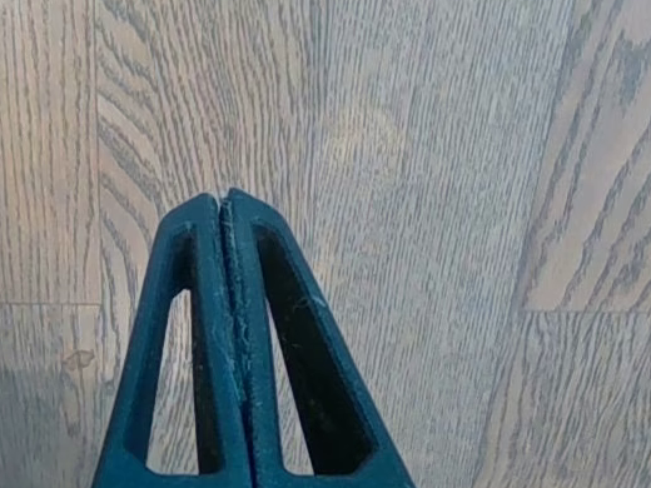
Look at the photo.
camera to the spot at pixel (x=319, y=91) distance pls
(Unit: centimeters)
about 44.8cm
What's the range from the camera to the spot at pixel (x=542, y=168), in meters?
about 0.486m
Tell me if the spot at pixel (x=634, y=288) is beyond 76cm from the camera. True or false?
false
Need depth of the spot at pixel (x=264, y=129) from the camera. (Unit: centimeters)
about 45.1cm
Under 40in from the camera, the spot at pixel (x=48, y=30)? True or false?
true
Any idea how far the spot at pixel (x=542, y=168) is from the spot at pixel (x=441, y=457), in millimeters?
about 200mm
